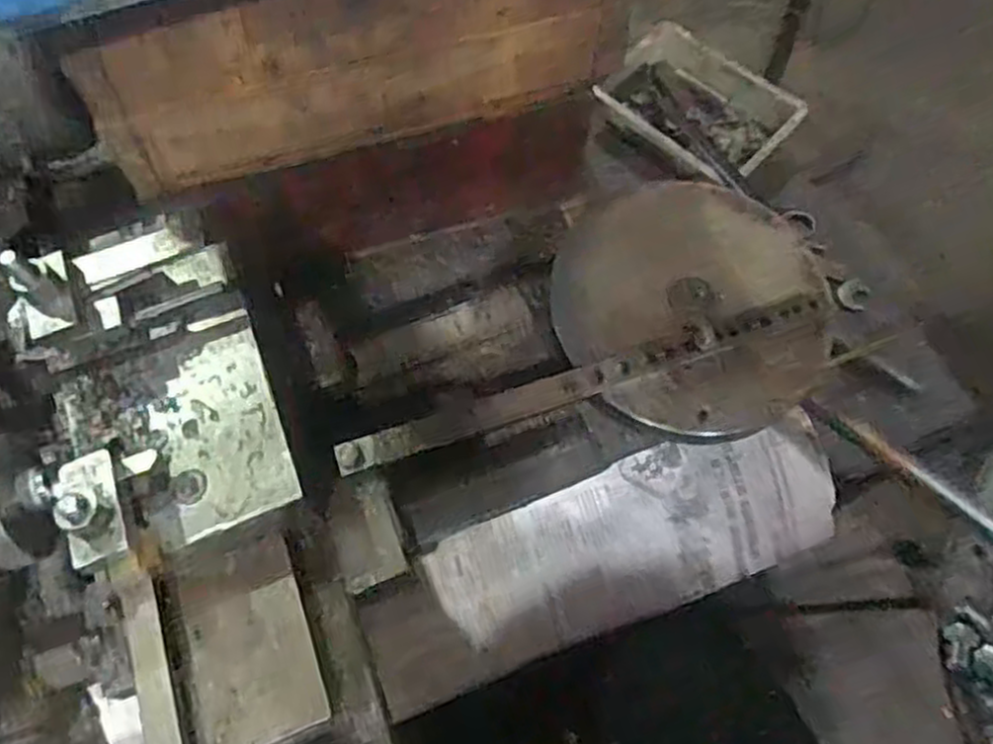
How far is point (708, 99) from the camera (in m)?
0.723
